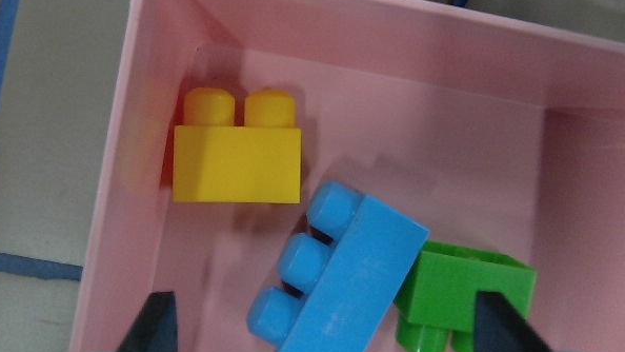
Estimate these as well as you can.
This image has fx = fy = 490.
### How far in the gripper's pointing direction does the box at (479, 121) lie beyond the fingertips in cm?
13.5 cm.

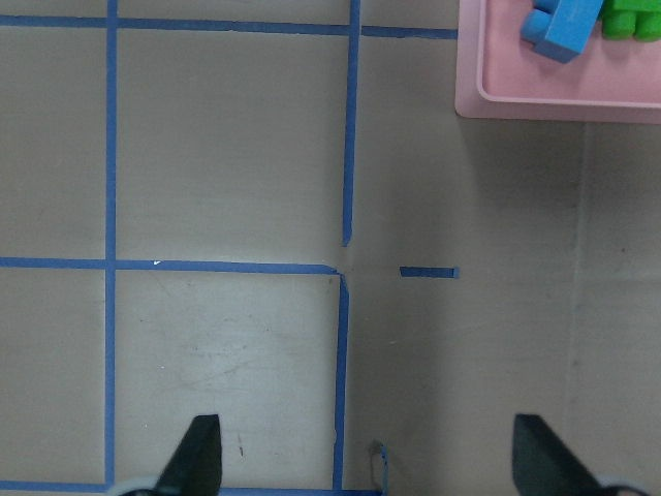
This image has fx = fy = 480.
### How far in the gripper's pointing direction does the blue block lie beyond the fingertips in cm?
31.1 cm.

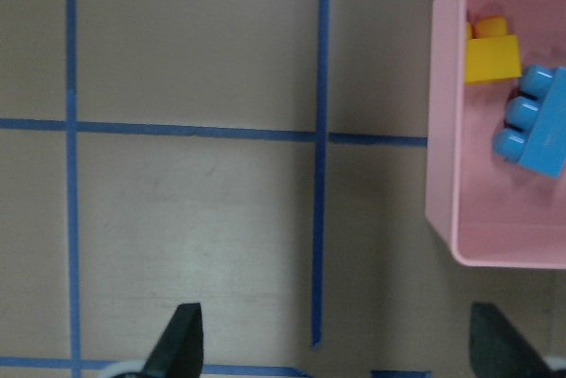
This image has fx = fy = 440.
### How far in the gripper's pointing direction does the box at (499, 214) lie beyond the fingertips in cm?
28.4 cm.

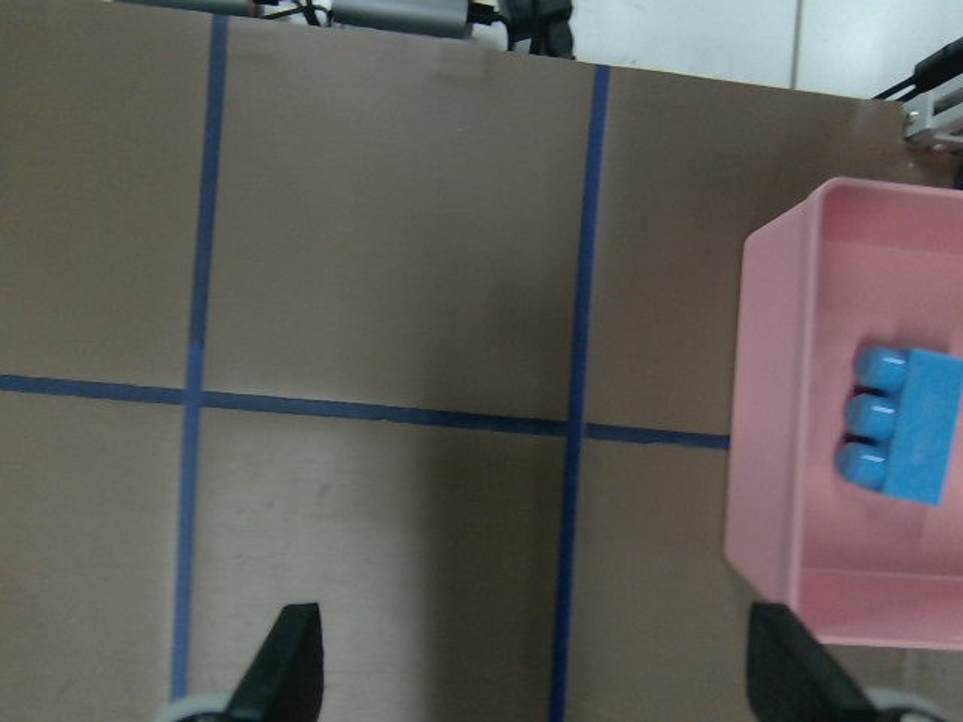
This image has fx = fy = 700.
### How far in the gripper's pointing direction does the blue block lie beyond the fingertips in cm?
27.2 cm.

